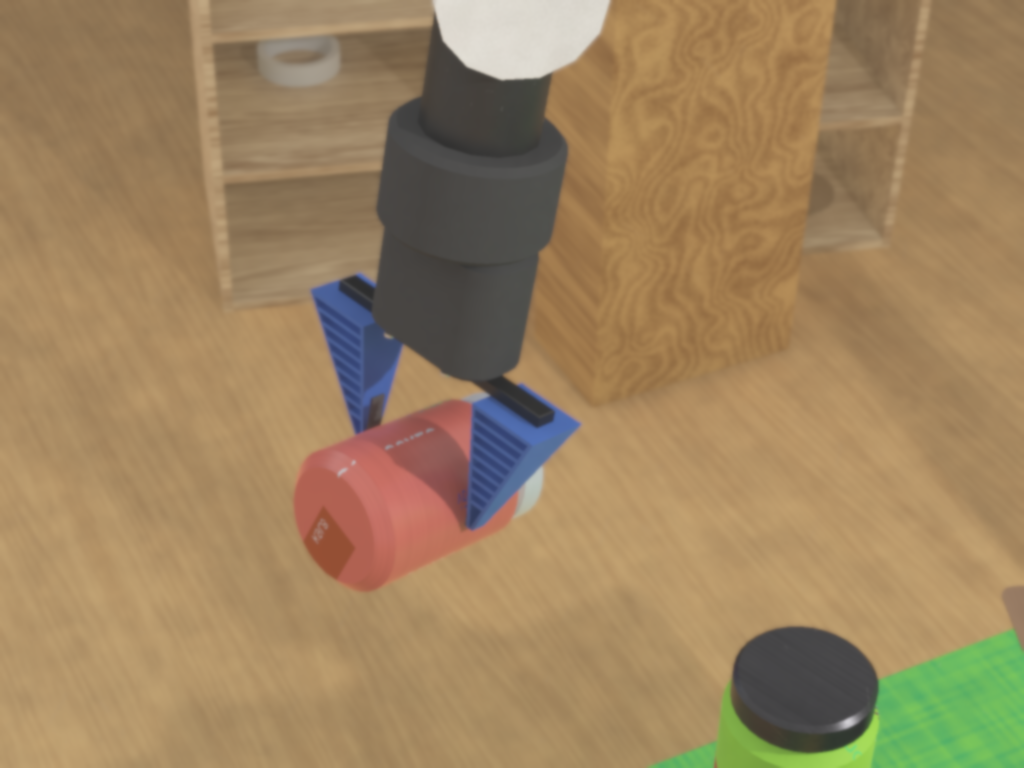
depth reading for the jar at pixel [799, 703]	0.8 m.
z offset the spot at pixel [407, 357] from the spot at pixel [709, 641]	0.3 m.
greater camera distance (the spot at pixel [348, 577], the spot at pixel [983, 47])	The spot at pixel [983, 47].
depth at the spot at pixel [283, 105]	2.2 m.
straight-line distance the jar at pixel [799, 703] to the spot at pixel [348, 577]	0.2 m.
the spot at pixel [737, 643] z distance from camera	1.8 m.
the spot at pixel [734, 222] range from camera	2.0 m.
